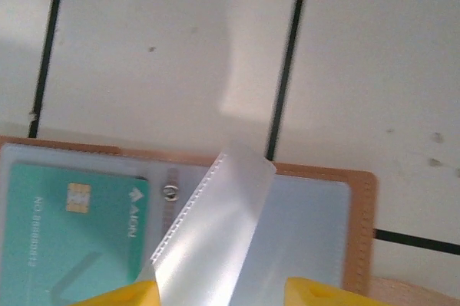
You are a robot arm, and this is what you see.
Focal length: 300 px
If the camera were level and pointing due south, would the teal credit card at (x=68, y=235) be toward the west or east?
east
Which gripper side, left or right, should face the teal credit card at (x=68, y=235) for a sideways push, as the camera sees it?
left
